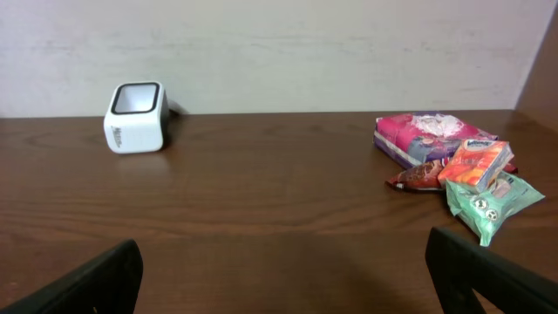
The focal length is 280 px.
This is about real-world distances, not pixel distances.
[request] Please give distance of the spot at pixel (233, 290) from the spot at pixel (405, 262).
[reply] Estimated: 18 centimeters.
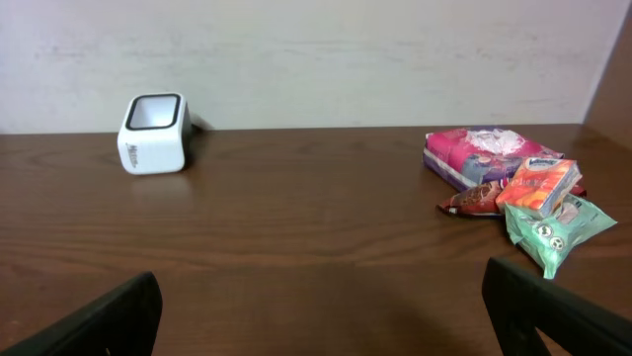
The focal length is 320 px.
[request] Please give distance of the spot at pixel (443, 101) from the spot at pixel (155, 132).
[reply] Estimated: 50 centimeters.
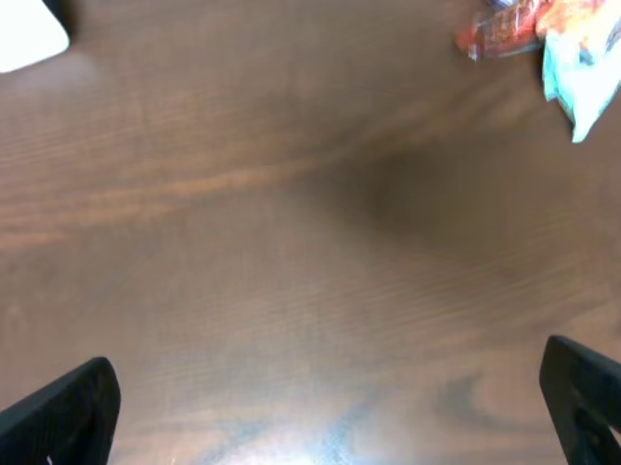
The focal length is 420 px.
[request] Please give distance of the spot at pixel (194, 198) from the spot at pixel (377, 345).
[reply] Estimated: 19 centimeters.
